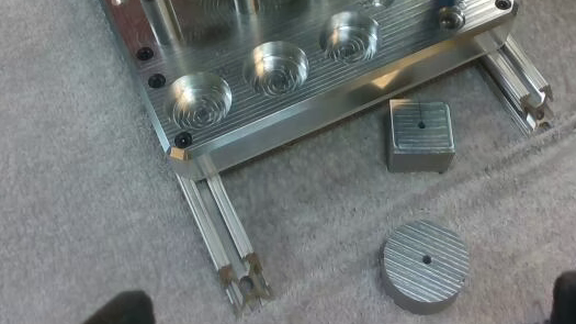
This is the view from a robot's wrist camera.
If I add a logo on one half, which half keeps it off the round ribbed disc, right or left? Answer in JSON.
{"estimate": "left"}

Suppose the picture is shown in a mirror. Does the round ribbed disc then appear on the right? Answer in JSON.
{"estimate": "no"}

